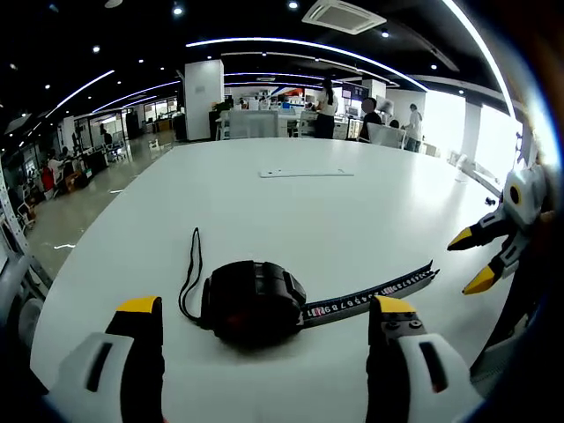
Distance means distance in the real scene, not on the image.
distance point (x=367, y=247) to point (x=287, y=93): 652.2 cm
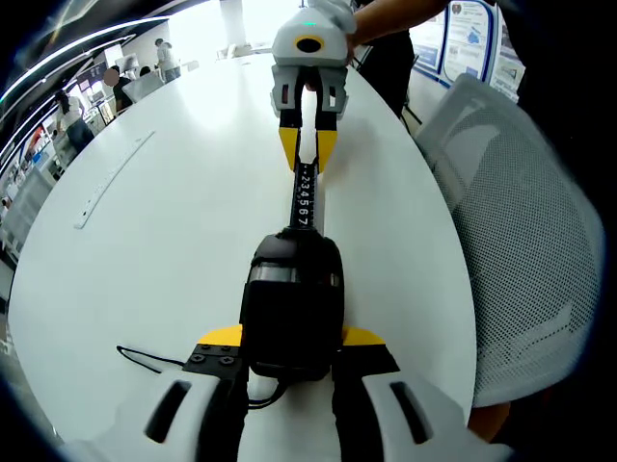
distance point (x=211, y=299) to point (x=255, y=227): 8.3 cm
